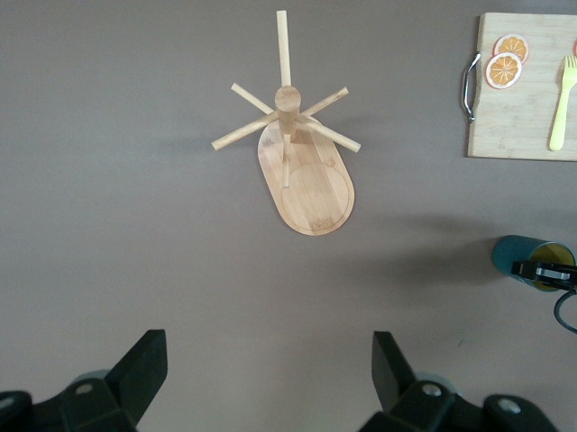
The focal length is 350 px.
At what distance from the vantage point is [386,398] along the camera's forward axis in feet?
0.418

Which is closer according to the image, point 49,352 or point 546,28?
point 546,28

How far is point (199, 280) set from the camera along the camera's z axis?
0.641 m

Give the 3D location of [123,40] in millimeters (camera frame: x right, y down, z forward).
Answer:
(-284, -304, 589)

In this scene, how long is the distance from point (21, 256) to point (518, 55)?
0.939 meters

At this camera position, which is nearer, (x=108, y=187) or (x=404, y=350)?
(x=108, y=187)

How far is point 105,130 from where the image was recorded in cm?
60.6

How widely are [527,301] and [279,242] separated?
485 mm

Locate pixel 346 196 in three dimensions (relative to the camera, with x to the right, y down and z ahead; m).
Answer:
(0.098, -0.041, 0.618)

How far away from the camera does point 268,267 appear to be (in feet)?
2.100

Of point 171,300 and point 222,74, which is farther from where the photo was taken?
point 171,300

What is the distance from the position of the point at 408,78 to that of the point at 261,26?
10.61 inches

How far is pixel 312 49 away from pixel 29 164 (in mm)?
534

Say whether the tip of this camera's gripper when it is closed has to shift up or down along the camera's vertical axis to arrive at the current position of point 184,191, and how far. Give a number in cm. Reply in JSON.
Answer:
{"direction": "up", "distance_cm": 11.3}

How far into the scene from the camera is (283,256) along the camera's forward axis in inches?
25.12

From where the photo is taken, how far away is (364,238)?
0.637 m

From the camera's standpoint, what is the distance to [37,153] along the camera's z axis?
60.8 cm

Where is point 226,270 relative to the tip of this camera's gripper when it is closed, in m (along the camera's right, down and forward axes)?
(-0.107, 0.030, 0.475)

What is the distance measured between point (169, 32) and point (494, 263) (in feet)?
2.326

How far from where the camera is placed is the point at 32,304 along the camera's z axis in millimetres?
639

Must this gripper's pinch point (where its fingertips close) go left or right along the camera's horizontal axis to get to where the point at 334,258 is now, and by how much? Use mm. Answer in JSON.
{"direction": "right", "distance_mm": 90}

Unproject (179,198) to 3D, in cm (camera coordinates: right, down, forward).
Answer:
(-19.8, -3.8, 62.2)

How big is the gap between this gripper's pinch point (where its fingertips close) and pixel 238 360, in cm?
54.5

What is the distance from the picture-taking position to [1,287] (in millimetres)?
634

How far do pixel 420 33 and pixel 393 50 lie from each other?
0.054 m
